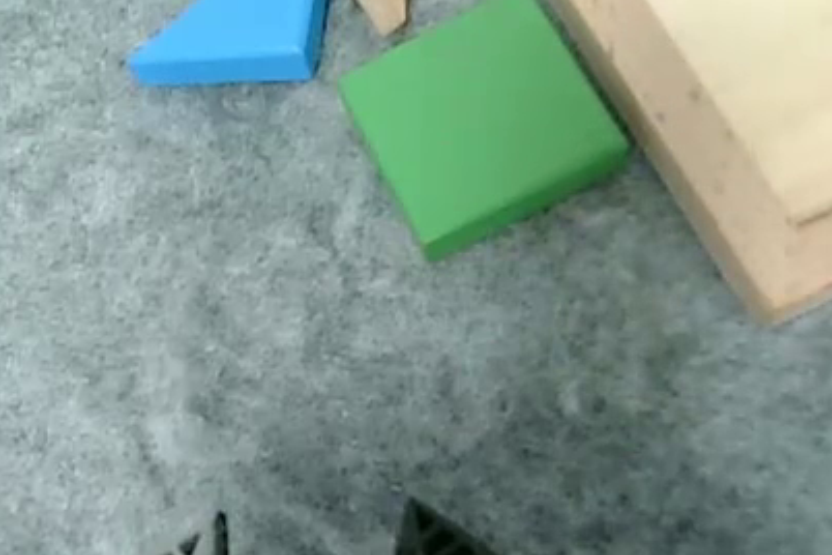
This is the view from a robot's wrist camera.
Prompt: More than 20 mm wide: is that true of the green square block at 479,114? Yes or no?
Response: Yes.

